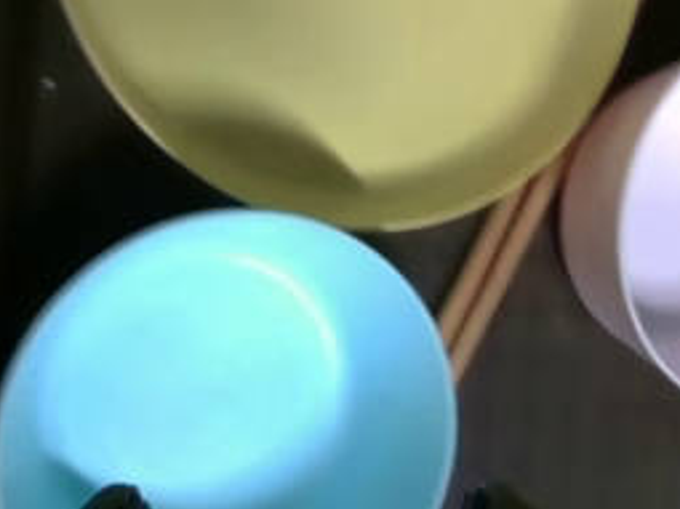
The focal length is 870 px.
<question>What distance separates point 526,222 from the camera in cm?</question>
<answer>~29.2 cm</answer>
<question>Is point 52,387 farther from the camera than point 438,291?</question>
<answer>no</answer>
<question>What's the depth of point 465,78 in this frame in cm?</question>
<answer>~27.8 cm</answer>
